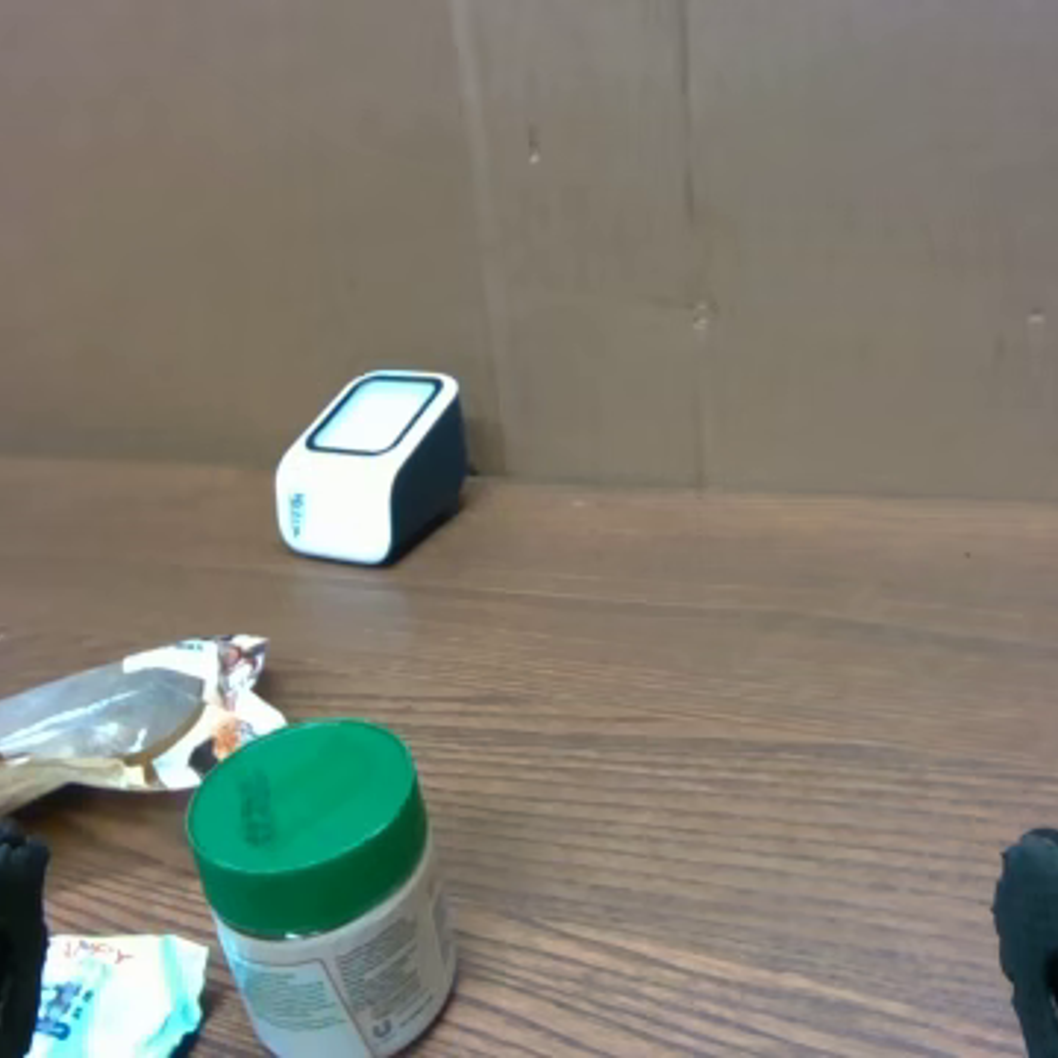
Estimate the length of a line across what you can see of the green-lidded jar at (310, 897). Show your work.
True span ≈ 6.0 cm
Edges: (216, 921), (432, 867)
Span in pixels = √((432 - 216)² + (921 - 867)²) = 223 px
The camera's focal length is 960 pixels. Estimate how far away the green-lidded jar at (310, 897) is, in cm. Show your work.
Depth = focal length · true span / span in pixels = 960 · 6.0 / 223 = 25.8 cm
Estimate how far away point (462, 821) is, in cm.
37.8
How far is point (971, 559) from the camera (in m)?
0.522
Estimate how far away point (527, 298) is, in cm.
64.5
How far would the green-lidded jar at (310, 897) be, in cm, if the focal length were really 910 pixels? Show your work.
Depth = focal length · true span / span in pixels = 910 · 6.0 / 223 = 24.5 cm
